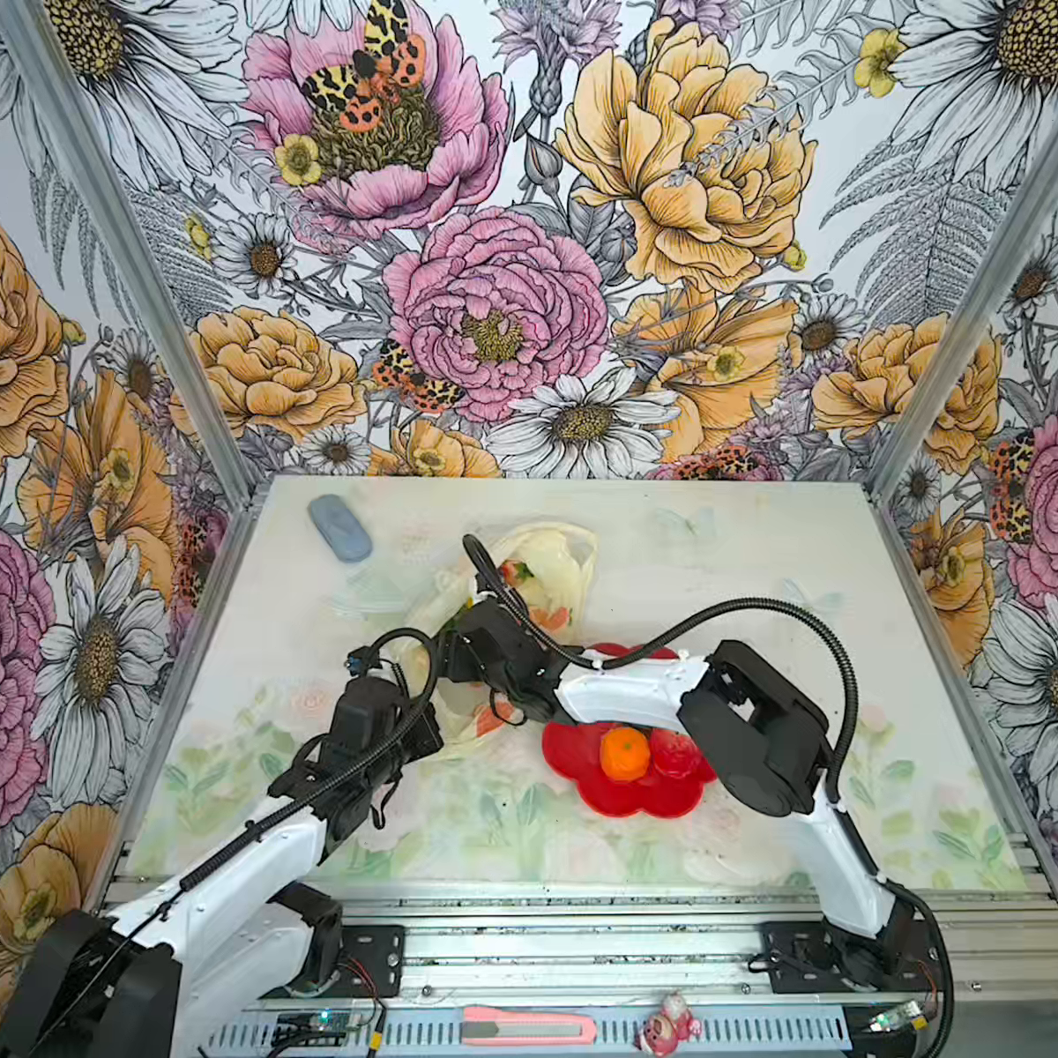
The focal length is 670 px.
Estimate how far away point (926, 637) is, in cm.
104.6
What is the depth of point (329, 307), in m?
1.01
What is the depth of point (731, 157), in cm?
85.3
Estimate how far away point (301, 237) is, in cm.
92.5
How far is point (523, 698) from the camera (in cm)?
73.6
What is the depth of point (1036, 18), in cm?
74.6
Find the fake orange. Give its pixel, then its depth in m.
(625, 754), 0.866 m
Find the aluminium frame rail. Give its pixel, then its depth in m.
(500, 938), 0.790 m
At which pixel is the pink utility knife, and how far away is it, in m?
(484, 1028), 0.715 m
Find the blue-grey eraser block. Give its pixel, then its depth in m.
(331, 515), 1.156 m
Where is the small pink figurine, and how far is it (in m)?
(662, 1032), 0.690 m
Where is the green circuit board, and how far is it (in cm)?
(320, 1023), 71.8 cm
